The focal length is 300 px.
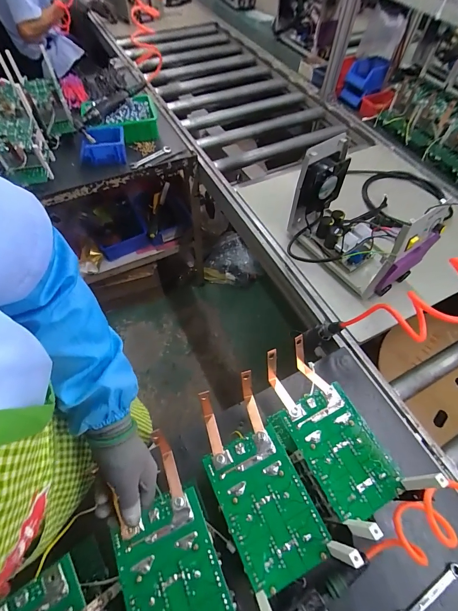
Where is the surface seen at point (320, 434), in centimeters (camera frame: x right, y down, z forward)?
(13.6, 19.1, 45.1)

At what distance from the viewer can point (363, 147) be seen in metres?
1.114

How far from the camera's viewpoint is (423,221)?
0.572 meters

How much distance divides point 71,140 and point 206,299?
2.972 ft

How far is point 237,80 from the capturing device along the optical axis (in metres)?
1.424

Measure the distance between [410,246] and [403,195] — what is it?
420mm

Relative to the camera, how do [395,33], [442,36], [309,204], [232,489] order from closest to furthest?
[232,489], [309,204], [395,33], [442,36]

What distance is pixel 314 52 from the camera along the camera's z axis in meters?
1.442

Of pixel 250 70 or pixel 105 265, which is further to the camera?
pixel 250 70

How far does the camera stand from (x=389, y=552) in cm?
49.8

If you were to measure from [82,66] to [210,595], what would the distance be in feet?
7.888

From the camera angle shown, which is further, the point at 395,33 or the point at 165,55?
the point at 165,55

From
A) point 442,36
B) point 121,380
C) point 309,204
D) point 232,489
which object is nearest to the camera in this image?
point 121,380

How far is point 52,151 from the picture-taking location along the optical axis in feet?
3.315

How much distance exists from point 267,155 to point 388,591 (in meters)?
1.182

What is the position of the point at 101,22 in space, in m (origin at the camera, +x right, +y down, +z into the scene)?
(-0.735, -1.637, 1.760)

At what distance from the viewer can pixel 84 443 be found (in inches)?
16.87

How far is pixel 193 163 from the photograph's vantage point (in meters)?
1.039

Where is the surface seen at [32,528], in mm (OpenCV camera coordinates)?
(-175, 198, 271)

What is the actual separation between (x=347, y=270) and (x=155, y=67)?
4.609 feet

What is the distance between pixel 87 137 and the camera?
97.9 centimetres

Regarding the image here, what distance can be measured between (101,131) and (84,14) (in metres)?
1.451

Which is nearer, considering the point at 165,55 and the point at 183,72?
the point at 183,72
